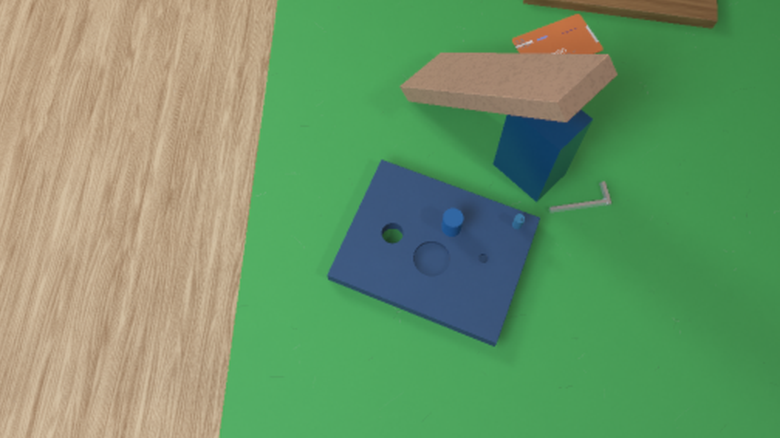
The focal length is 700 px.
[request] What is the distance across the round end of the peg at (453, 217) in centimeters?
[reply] 2
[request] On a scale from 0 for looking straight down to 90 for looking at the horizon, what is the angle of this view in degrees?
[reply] 22
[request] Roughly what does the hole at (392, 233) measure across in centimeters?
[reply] 2
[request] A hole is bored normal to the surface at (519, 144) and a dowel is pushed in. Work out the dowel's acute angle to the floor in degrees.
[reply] 0
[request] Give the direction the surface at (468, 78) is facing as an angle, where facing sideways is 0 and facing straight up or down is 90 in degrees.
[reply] 45
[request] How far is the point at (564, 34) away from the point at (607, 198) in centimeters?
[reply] 20
